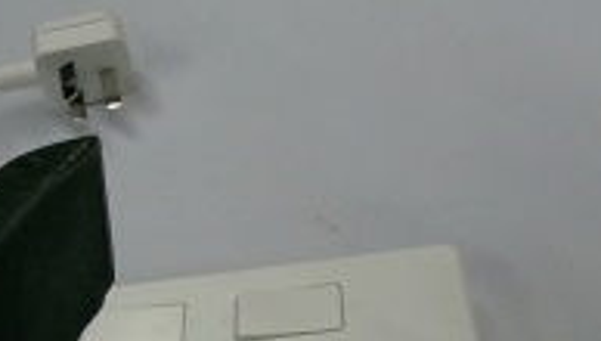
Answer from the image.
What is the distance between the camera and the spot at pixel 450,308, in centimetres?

Approximately 17.8 centimetres.

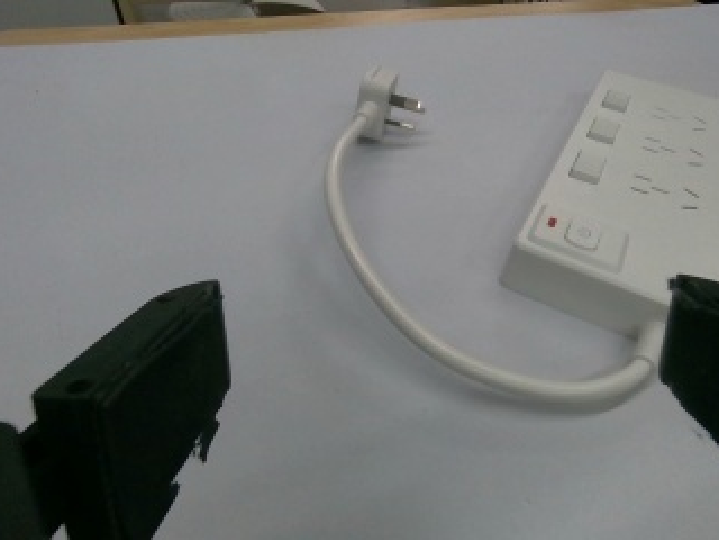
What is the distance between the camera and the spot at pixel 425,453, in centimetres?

Approximately 15.7 centimetres.

